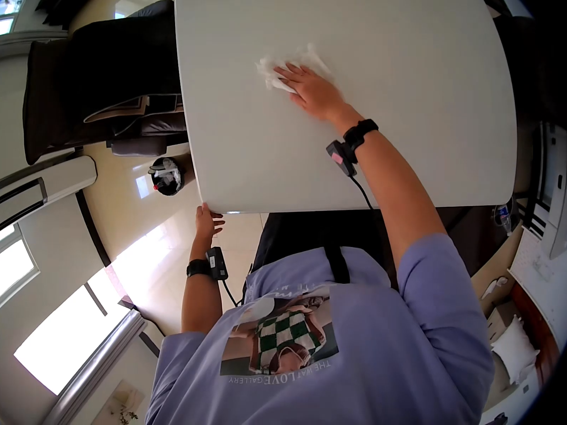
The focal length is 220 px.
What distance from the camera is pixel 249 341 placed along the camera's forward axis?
8.46 inches

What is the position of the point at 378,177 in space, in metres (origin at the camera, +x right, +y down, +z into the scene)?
(0.142, -0.051, 0.297)

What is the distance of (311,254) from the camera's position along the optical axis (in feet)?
1.423

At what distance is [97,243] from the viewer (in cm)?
181.2

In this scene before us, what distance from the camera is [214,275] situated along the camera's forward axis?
42.0 centimetres

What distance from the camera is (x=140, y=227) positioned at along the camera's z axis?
6.868 ft

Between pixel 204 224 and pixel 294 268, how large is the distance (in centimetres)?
25.2

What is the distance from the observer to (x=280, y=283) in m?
0.389

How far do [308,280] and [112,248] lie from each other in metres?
2.531

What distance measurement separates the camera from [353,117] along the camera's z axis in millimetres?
345

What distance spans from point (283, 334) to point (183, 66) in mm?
596

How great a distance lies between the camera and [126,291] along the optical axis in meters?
2.182

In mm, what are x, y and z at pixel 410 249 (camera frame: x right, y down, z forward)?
(149, 43, 220)

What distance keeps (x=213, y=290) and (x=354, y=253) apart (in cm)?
29.7

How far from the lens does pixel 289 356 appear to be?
0.186 m

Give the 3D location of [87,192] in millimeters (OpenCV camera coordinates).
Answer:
(-2046, -211, 1586)
